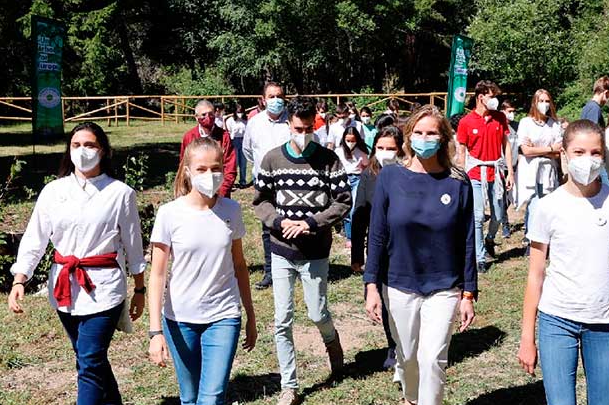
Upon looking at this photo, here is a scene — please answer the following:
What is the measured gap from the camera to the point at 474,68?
40382 millimetres

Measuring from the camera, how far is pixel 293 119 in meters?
6.24

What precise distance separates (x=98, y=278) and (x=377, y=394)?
216 cm

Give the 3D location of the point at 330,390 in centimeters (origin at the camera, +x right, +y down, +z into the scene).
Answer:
(18, 127, 618)

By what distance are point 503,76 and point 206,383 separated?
121 feet

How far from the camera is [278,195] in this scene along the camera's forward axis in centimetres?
625

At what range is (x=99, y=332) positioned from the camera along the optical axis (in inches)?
194

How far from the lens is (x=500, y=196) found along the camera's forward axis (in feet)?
33.7

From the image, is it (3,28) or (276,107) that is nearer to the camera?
(276,107)

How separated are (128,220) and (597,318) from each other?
8.18 ft

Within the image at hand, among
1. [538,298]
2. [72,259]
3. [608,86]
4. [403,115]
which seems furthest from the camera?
[403,115]

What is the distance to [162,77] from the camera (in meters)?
55.6

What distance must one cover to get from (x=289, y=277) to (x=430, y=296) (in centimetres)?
150

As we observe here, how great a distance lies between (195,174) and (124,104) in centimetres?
3494

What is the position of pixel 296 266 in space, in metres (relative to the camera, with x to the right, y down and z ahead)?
(-0.05, 0.42, 6.10)

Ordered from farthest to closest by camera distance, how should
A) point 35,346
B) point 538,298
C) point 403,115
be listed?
point 403,115, point 35,346, point 538,298

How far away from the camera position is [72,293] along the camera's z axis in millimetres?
4868

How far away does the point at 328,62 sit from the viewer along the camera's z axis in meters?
46.4

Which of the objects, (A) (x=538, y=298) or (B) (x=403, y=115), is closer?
(A) (x=538, y=298)

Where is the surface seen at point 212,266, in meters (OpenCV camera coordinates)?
(-0.44, 0.31, 4.46)

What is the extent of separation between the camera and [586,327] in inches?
157

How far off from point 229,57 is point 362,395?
40.1 meters

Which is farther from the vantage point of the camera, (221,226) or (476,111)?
(476,111)
